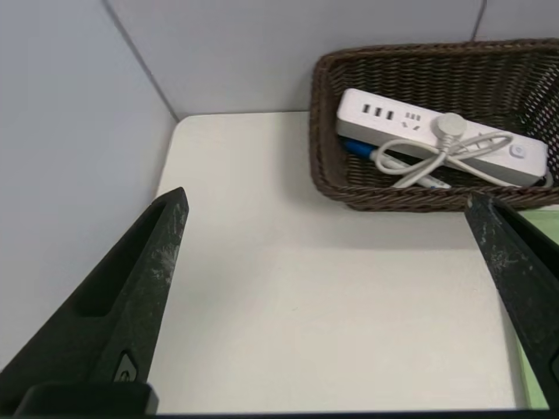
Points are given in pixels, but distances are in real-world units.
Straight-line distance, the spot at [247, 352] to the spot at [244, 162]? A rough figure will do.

25 cm or so.

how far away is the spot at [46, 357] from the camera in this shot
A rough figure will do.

About 7 cm from the camera.

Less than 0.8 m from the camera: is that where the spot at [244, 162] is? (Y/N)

Y

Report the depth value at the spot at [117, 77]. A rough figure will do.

The depth is 45 cm.

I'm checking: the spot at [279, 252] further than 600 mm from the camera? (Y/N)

N

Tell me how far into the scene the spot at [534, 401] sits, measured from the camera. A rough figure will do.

Approximately 33 cm.

